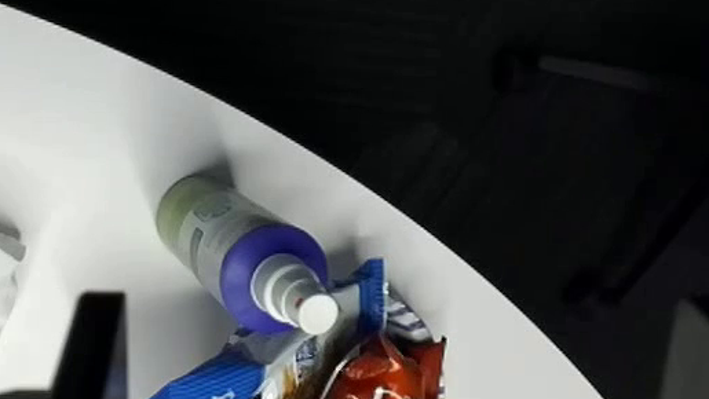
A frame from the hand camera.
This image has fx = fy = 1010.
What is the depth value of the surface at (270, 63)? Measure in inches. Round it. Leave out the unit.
56
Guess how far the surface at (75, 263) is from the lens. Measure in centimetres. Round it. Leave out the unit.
55
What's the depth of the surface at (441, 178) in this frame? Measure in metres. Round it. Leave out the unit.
1.57
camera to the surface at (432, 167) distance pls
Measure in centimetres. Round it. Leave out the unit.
155
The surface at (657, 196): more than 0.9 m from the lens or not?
yes
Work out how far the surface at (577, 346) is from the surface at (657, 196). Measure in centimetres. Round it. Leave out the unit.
27
